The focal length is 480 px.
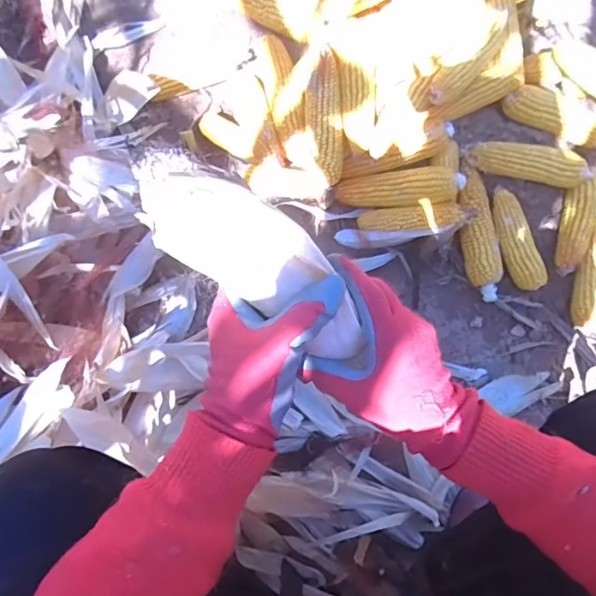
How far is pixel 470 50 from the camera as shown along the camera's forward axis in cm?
72.7

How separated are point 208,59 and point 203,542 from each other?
781 millimetres

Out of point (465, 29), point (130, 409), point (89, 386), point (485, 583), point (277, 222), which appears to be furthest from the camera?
point (465, 29)

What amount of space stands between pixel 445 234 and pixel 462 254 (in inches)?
3.30

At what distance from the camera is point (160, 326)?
0.70m

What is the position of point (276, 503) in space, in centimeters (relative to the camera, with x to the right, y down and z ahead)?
(-2.9, 26.5, 60.6)

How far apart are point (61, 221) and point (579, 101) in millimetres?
866

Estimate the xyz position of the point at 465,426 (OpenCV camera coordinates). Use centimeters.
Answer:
(11.3, 8.7, 32.4)

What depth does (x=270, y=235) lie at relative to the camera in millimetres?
280

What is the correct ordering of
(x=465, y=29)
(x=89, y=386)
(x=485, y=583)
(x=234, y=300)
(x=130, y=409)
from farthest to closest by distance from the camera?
1. (x=465, y=29)
2. (x=130, y=409)
3. (x=89, y=386)
4. (x=485, y=583)
5. (x=234, y=300)

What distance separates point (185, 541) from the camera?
0.909ft

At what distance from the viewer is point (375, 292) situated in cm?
33.6

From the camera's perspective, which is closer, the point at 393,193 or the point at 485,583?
the point at 485,583

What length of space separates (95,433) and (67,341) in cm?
15.0

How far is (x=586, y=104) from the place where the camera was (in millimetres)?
827

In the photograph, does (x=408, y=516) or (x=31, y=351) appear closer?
(x=31, y=351)

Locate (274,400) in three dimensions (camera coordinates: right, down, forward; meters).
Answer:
(-0.015, 0.066, 0.303)

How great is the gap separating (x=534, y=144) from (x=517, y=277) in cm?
21.2

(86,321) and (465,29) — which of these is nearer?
(86,321)

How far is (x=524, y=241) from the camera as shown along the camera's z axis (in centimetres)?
76.2

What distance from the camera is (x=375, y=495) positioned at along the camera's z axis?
681 millimetres

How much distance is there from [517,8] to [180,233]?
0.80m

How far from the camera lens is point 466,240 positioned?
2.546ft
